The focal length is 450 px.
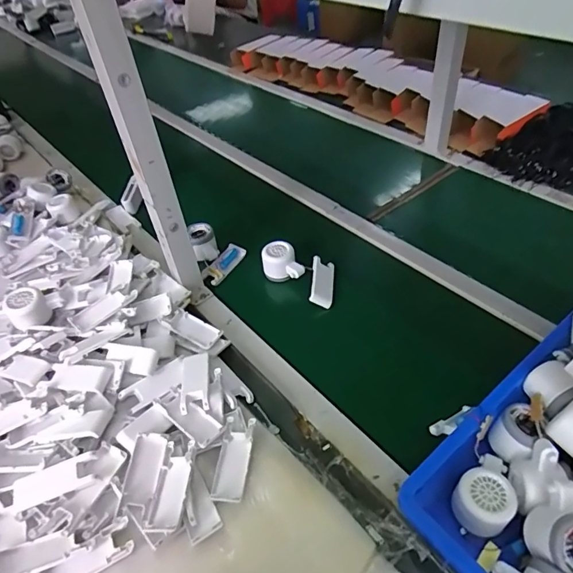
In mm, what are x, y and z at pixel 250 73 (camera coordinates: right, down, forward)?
(-131, -765, 1616)

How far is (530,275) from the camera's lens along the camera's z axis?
0.839 m

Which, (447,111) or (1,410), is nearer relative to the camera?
(1,410)

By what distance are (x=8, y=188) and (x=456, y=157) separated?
1.067 meters

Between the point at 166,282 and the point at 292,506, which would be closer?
the point at 292,506

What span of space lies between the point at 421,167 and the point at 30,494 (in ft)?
3.301

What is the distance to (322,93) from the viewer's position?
4.689 ft

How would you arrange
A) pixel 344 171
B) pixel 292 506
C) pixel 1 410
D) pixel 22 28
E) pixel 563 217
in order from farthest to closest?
pixel 22 28, pixel 344 171, pixel 563 217, pixel 1 410, pixel 292 506

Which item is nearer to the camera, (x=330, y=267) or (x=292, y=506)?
(x=292, y=506)

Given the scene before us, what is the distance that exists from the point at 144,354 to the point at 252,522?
269 mm

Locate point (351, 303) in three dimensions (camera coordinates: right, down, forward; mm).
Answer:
(119, 31, 829)

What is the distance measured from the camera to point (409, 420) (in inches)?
31.13

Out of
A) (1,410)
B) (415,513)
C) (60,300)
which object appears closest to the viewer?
(415,513)

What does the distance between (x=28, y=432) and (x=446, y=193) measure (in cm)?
88.9

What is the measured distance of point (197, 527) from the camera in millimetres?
502

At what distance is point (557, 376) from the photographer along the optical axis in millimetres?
531

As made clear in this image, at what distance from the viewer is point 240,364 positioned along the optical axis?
2.200ft

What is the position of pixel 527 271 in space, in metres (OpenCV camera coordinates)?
(0.454, -0.028, 0.847)

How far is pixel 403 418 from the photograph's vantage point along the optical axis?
31.17 inches

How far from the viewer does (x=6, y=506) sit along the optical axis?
530 millimetres

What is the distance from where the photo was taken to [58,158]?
46.93 inches

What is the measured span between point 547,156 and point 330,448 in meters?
0.836

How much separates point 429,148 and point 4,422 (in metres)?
1.005
